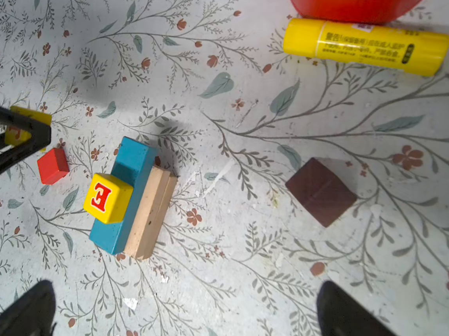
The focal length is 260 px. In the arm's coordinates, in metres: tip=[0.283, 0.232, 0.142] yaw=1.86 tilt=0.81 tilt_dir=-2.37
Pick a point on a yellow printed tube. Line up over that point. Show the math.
Yellow printed tube: pixel (411, 51)
Spot straight below the gripper: (256, 247)
Offset right in the picture ≈ 0.109 m
Offset up in the picture ≈ 0.119 m
Picture right, in the arm's axes = (cos(yaw), sin(yaw)) = (cos(1.86), sin(1.86)) = (-0.285, 0.958)
Picture up, in the arm's axes = (-sin(yaw), cos(yaw)) = (-0.958, -0.285)
Move = offset right · picture right + offset up · picture up = 0.109 · (-0.285, 0.958) + 0.119 · (-0.958, -0.285) = (-0.145, 0.071) m
New position = tip + move = (0.283, 0.232) + (-0.145, 0.071) = (0.138, 0.303) m
Distance to move = √((-0.145)² + 0.071²) = 0.161 m
Already lined up (within 0.02 m)? 0.161 ≥ 0.02, so no
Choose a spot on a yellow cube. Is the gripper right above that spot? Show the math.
Yellow cube: pixel (109, 193)
Spot straight below the gripper: (256, 247)
Offset right in the picture ≈ -0.096 m
Offset up in the picture ≈ 0.040 m
Picture right, in the arm's axes = (cos(yaw), sin(yaw)) = (cos(1.86), sin(1.86)) = (-0.285, 0.958)
Picture up, in the arm's axes = (-sin(yaw), cos(yaw)) = (-0.958, -0.285)
Move = offset right · picture right + offset up · picture up = -0.096 · (-0.285, 0.958) + 0.040 · (-0.958, -0.285) = (-0.011, -0.103) m
New position = tip + move = (0.283, 0.232) + (-0.011, -0.103) = (0.272, 0.129) m
Distance to move = √((-0.011)² + (-0.103)²) = 0.104 m
Lined up (within 0.02 m)? 0.104 ≥ 0.02, so no
